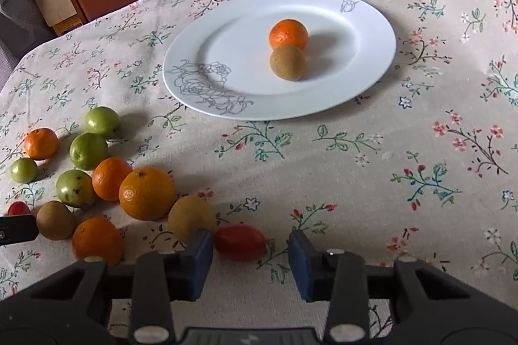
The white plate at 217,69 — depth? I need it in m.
Looks like 0.281 metres.
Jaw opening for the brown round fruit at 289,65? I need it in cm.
About 2.8 centimetres across.
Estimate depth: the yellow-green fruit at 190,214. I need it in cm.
It's roughly 17.3 centimetres from the lens.
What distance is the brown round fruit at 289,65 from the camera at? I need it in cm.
The camera is 23.9 centimetres from the brown round fruit at 289,65.
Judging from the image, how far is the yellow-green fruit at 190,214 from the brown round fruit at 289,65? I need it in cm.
The distance is about 13.3 centimetres.
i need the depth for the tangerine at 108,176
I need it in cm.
The camera is 20.2 centimetres from the tangerine at 108,176.
